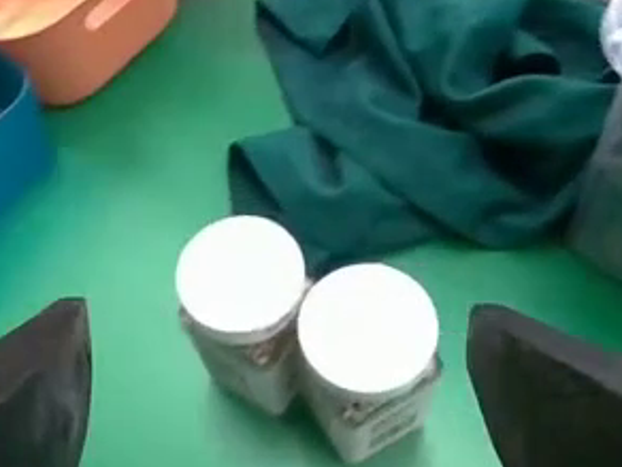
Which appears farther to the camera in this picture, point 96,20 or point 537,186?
point 96,20

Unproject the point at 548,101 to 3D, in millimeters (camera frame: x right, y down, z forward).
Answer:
(108, -61, 335)

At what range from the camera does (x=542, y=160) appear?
349mm

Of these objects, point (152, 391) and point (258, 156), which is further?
point (258, 156)

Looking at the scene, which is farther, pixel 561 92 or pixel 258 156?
pixel 258 156

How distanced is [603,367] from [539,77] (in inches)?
10.87

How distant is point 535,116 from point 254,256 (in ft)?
0.54

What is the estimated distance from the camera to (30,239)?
0.38 meters

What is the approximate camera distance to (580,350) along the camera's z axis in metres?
0.09

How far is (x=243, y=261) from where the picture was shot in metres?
0.25

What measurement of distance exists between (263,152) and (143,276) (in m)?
0.09

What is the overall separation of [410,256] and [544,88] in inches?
4.05

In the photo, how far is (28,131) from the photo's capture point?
365mm

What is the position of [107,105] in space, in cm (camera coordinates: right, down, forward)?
(-13.1, -8.2, 43.0)

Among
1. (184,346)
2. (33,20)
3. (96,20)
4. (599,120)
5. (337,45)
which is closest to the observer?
(599,120)

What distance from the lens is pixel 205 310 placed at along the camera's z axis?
24.2 cm

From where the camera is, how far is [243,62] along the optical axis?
441 millimetres

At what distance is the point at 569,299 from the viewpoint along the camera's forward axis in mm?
354

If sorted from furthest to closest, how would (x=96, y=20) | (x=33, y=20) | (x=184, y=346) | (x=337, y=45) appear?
(x=33, y=20) > (x=337, y=45) > (x=96, y=20) > (x=184, y=346)

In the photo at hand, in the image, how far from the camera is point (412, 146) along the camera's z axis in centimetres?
34.8

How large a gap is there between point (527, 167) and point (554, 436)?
0.28 m

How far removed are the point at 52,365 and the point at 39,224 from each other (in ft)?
1.08

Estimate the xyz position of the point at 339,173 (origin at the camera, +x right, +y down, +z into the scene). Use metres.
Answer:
(0.013, -0.030, 0.350)
